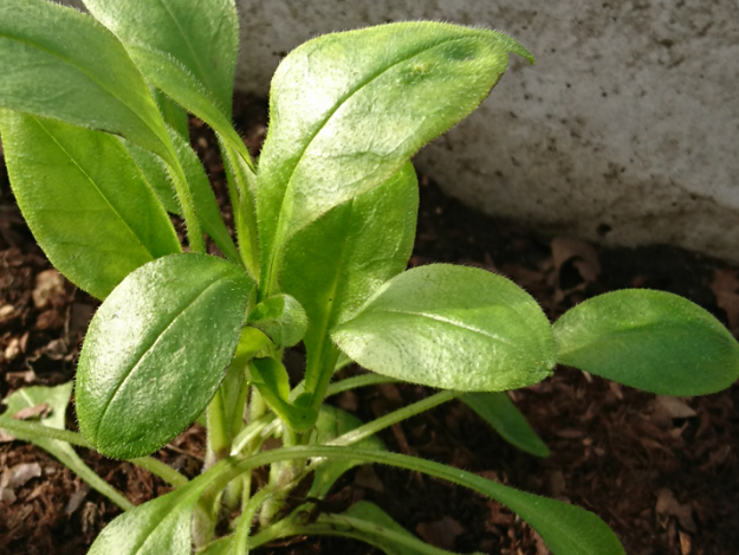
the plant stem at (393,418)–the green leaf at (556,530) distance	39 millimeters
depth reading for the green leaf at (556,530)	247 millimeters
